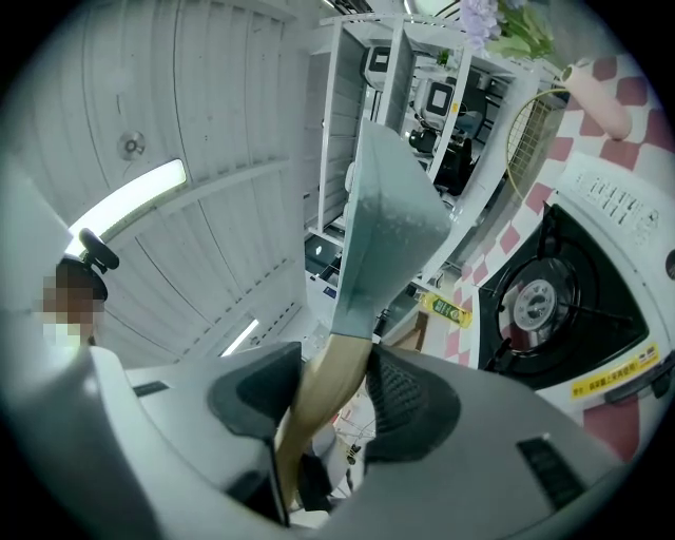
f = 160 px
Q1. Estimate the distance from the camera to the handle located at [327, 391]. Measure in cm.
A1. ~7.1 cm

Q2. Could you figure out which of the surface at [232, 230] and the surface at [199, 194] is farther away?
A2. the surface at [232, 230]

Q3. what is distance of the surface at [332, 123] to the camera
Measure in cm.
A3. ~101.3 cm

